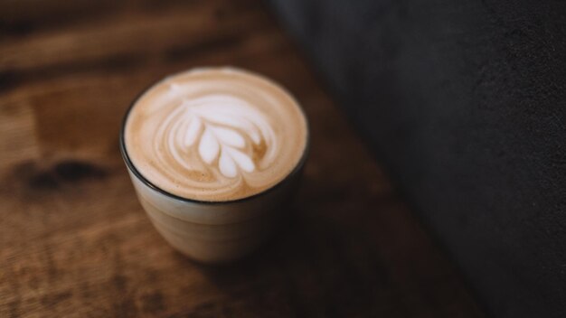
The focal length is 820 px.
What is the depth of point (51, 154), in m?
0.451
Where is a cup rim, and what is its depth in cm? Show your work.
Location: (202, 201)
Opposite edges: (119, 142), (309, 145)
Size in pixels = sqrt((309 - 119)**2 + (145 - 142)**2) = 190 px
Real size ~ 8.6 cm
Distance from the camera = focal length * real size / size in pixels = 820 * 8.6 / 190 = 37.1 cm
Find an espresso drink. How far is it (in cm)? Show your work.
Location: (214, 160)
Opposite edges: (212, 68), (216, 261)
Size in pixels = sqrt((216 - 212)**2 + (261 - 68)**2) = 193 px
Real size ~ 9.0 cm
Distance from the camera = focal length * real size / size in pixels = 820 * 9.0 / 193 = 38.2 cm
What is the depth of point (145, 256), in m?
0.417
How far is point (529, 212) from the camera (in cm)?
35.6
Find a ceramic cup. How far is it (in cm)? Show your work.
Location: (213, 216)
Opposite edges: (143, 207), (282, 221)
Size in pixels = sqrt((282 - 143)**2 + (221 - 207)**2) = 140 px
Real size ~ 6.3 cm
Distance from the camera = focal length * real size / size in pixels = 820 * 6.3 / 140 = 36.9 cm
